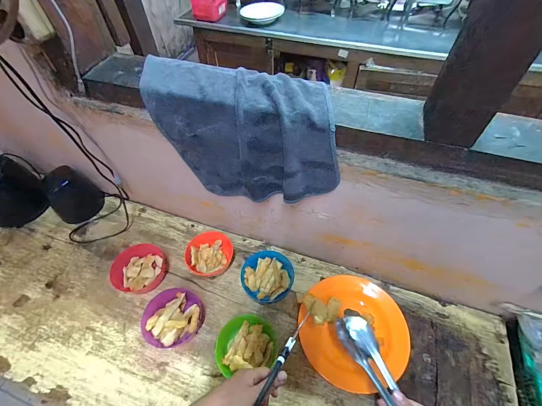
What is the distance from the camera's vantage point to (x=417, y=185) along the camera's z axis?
0.385 m

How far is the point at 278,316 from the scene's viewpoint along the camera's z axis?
57.6cm

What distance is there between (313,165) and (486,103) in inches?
8.62

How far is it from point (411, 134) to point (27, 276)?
0.858 m

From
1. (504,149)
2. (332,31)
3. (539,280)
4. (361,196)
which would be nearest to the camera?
(504,149)

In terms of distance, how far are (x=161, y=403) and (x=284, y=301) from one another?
29.3cm

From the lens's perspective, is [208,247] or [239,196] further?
[208,247]

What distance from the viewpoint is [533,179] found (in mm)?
349

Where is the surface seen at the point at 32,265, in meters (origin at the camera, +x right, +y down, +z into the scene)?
(-0.582, 0.152, 0.658)

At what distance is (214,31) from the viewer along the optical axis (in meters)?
1.436

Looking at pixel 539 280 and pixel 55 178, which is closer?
pixel 539 280

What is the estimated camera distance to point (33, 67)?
1.512 ft

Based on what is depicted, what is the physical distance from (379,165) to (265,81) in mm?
225

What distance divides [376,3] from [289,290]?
1.605 meters

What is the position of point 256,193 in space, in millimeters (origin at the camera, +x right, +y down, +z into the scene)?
(-28, -19, 512)

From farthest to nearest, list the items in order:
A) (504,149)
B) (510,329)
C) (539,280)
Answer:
(510,329), (539,280), (504,149)

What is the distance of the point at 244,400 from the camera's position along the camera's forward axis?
36.4 centimetres

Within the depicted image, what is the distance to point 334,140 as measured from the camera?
1.274ft

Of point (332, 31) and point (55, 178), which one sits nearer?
point (55, 178)

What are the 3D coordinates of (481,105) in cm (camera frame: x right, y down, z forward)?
(23.9, -11.1, 30.6)

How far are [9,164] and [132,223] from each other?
33.9 centimetres

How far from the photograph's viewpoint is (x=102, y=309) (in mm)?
595

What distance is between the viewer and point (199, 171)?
1.770ft
